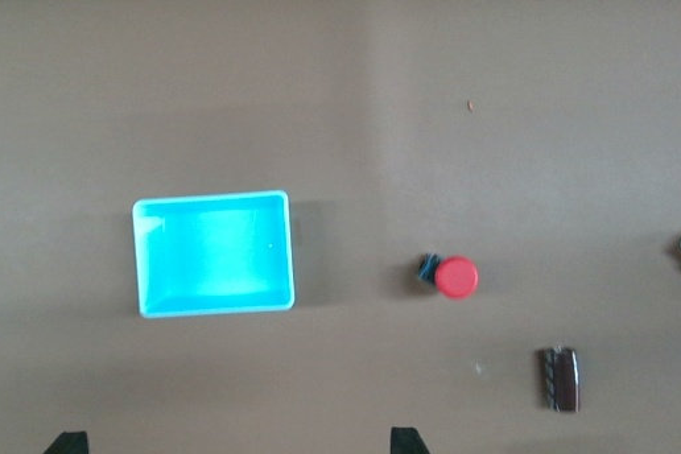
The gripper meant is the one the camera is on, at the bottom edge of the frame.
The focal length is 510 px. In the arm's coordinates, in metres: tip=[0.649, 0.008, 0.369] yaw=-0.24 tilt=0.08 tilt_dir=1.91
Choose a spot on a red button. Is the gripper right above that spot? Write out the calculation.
Red button: pixel (457, 275)
Spot straight below the gripper: (278, 308)
Offset right in the image ≈ 0.160 m
Offset up in the image ≈ 0.029 m
Image right, in the arm's axes = (cos(yaw), sin(yaw)) = (cos(-0.24), sin(-0.24)) = (0.971, -0.238)
Image up, in the arm's axes = (-sin(yaw), cos(yaw)) = (0.238, 0.971)
Move = offset right · image right + offset up · image up = 0.160 · (0.971, -0.238) + 0.029 · (0.238, 0.971) = (0.162, -0.010) m
New position = tip + move = (0.649, 0.008) + (0.162, -0.010) = (0.811, -0.002) m
Distance to move = √(0.162² + (-0.010)²) = 0.162 m
Lined up (within 0.02 m)? 0.162 ≥ 0.02, so no
